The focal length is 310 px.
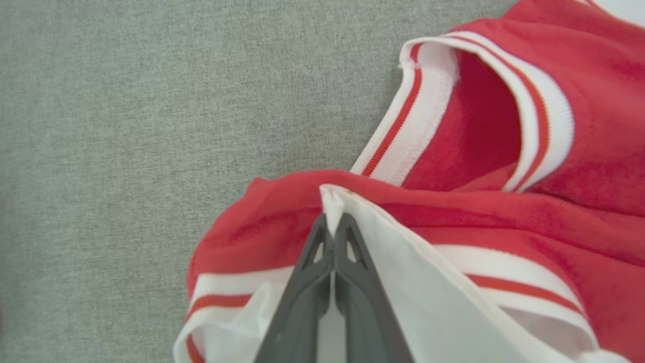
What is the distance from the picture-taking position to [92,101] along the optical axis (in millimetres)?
146

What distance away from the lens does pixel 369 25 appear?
0.448ft

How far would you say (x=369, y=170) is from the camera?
12.1 cm

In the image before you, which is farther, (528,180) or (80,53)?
(80,53)

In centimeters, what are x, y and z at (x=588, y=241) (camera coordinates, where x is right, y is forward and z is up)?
(8.6, 9.6, -1.9)

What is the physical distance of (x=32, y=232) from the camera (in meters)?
0.140

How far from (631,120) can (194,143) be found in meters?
0.156

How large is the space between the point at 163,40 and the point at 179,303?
0.119 m

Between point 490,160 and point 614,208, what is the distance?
0.137 ft

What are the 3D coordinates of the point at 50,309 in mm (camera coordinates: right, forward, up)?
(-121, 135, -57)

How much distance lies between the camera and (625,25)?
0.377ft

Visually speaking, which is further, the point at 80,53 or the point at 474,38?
the point at 80,53

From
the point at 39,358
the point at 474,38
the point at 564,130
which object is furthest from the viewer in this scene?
the point at 39,358

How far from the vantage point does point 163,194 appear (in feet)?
0.441

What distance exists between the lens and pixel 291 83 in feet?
0.445

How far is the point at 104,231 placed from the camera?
136mm

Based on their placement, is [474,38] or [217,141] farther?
[217,141]

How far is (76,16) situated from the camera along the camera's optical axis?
157 mm

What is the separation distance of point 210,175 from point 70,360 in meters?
0.103

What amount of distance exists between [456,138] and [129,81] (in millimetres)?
147

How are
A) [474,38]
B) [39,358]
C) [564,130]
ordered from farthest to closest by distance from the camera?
1. [39,358]
2. [474,38]
3. [564,130]

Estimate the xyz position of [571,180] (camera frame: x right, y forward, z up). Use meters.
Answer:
(0.082, 0.099, 0.000)

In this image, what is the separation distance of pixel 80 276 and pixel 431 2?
0.640ft
